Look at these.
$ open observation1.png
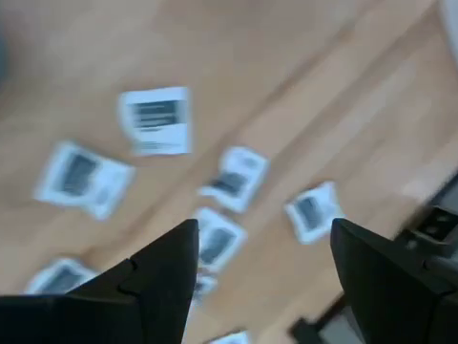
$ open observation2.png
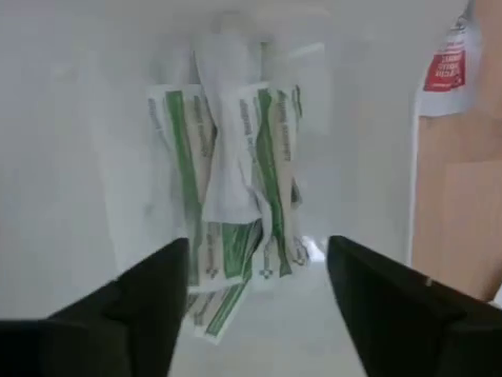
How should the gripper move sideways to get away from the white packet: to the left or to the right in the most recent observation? Left
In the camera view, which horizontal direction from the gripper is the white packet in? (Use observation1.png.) Left
